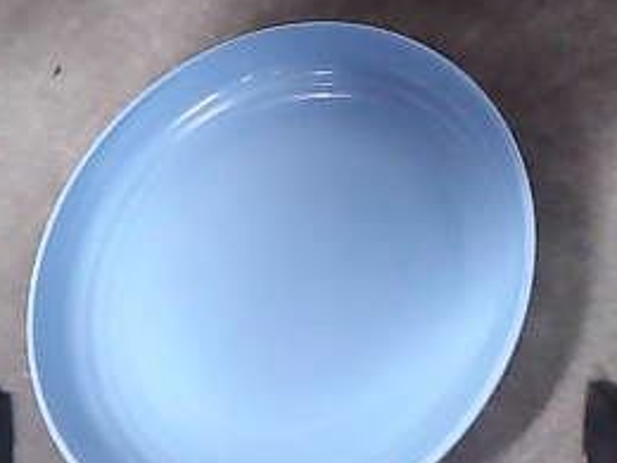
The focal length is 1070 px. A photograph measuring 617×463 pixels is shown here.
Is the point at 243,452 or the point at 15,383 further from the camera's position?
the point at 15,383

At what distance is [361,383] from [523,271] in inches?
2.68

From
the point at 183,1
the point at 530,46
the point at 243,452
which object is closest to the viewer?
the point at 243,452

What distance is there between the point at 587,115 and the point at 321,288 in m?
0.12

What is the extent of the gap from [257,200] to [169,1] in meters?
0.13

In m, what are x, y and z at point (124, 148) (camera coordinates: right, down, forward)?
(-0.075, -0.034, 0.433)

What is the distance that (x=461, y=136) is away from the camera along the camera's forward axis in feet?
1.27

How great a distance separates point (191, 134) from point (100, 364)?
9.9 cm

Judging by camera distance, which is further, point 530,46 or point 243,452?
point 530,46

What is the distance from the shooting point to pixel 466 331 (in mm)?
363

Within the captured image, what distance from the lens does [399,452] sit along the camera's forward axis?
353mm

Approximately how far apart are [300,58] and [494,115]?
87 millimetres

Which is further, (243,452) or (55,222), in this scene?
(55,222)

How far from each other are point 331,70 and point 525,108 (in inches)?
3.02

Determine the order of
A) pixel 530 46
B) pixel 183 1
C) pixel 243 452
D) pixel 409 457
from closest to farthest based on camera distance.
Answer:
1. pixel 409 457
2. pixel 243 452
3. pixel 530 46
4. pixel 183 1

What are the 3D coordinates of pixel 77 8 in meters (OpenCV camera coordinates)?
(-0.112, -0.108, 0.512)

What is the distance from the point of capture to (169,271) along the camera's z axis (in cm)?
41.8

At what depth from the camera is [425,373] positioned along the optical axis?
14.33 inches

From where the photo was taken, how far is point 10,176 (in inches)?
19.08

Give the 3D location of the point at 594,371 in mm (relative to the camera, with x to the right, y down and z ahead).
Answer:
(93, 45, 353)

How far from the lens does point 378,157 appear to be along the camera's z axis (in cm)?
40.2

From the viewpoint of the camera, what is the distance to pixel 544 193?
0.38m

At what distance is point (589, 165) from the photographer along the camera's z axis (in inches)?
15.00
